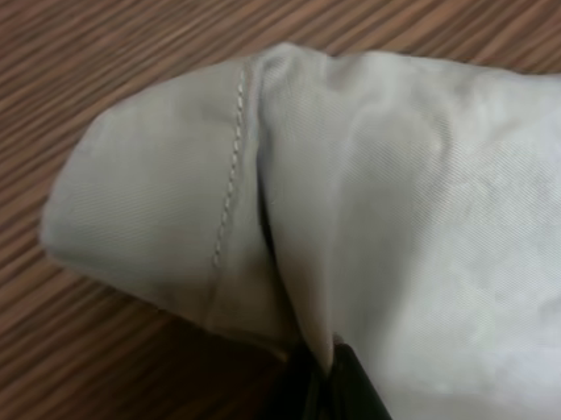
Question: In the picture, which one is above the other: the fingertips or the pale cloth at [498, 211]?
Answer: The pale cloth at [498, 211].

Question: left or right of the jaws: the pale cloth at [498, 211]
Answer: Right.

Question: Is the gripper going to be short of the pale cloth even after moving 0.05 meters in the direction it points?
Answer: No.

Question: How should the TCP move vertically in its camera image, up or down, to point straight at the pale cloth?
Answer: Up.

